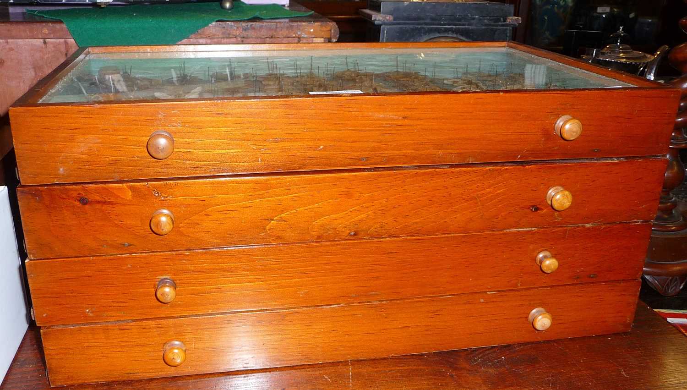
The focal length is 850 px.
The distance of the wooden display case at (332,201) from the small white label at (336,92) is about 93 mm.
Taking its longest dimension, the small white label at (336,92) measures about 46 mm.
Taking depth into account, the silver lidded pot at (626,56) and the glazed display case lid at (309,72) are 1086 mm apart.
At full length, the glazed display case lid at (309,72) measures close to 577 mm.
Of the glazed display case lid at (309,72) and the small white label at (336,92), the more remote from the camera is the glazed display case lid.
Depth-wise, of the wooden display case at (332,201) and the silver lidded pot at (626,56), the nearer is the wooden display case.
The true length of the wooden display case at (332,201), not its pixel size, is 551 mm.
